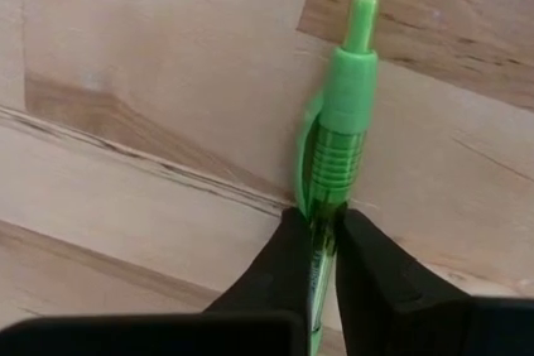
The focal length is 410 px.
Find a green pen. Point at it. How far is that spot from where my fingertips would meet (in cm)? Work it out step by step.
Where the fingertips would meet: pixel (321, 224), depth ~ 10.9 cm
Green pen: pixel (338, 110), depth ~ 7.9 cm
Forward = object depth - fingertip depth = 7.9 - 10.9 = -3.0 cm
Right of the fingertips ~ 0.1 cm
Down from the fingertips ~ -2.7 cm
Distance = sqrt(forward**2 + right**2 + down**2) = sqrt((-3.0)**2 + 0.1**2 + (-2.7)**2) = 4.0 cm
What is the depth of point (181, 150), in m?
0.090
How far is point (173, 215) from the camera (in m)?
0.098
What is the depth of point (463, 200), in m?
0.091
